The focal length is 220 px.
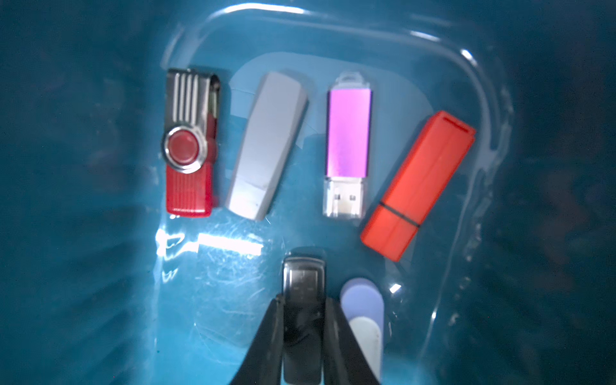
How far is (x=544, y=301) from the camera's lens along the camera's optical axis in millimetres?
71

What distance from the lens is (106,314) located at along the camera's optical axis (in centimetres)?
9.0

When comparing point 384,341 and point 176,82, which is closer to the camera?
point 176,82

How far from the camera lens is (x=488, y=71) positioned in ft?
0.273

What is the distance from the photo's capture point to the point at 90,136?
7.2 centimetres

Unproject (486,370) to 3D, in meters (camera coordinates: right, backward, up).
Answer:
(0.071, -0.084, -0.065)

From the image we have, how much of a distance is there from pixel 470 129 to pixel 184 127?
11.0cm

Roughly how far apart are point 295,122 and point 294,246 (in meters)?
0.052

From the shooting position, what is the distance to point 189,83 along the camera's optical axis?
0.273 ft

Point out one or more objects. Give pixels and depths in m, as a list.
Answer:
- black usb flash drive (303, 276): 0.091 m

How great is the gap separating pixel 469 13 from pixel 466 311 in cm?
11.0

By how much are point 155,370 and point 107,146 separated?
0.107 meters

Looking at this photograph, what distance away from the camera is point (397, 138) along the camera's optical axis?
0.091 m

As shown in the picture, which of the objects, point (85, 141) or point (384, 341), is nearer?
point (85, 141)

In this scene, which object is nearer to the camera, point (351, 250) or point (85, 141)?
point (85, 141)

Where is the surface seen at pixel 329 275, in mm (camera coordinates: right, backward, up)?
(12, -101, -37)

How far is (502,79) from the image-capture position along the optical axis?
82mm

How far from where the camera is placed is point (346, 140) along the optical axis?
8.5 centimetres
